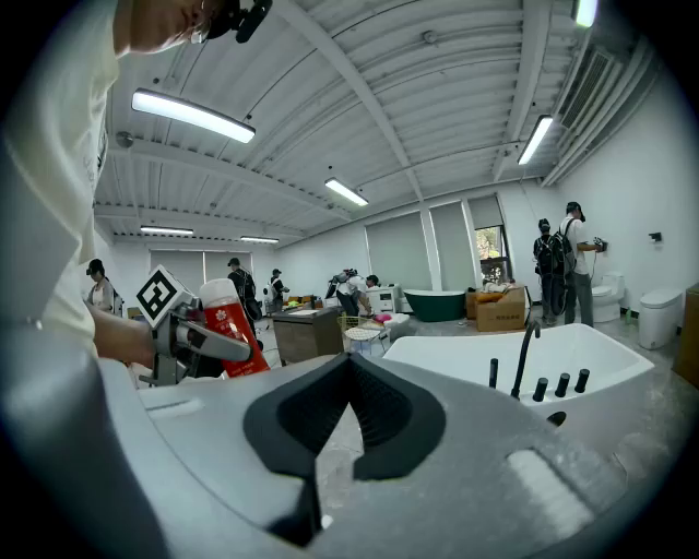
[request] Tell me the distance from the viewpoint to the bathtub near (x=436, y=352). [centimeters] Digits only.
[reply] 100.9
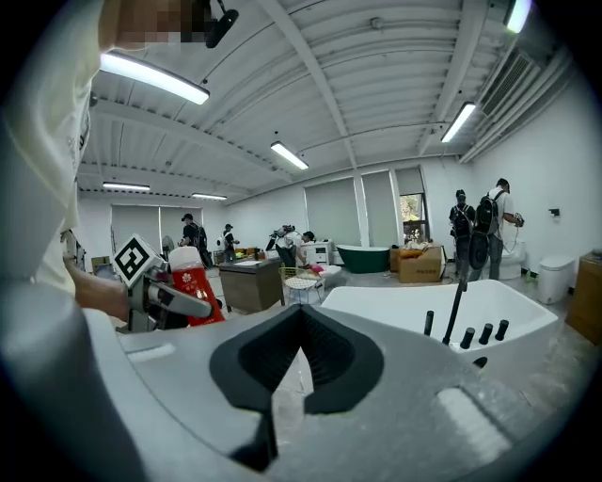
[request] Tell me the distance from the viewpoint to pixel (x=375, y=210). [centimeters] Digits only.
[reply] 333.0
